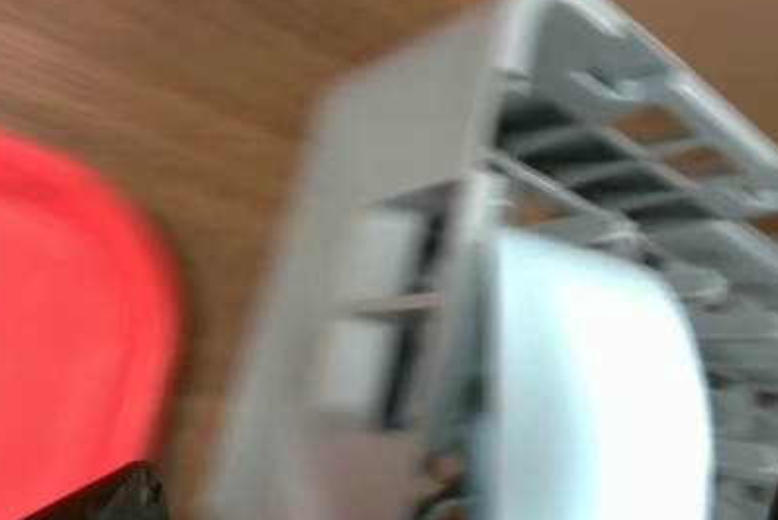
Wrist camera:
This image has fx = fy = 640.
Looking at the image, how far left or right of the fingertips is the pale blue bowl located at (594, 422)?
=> 26 mm right
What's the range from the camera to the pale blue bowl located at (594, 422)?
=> 133 mm
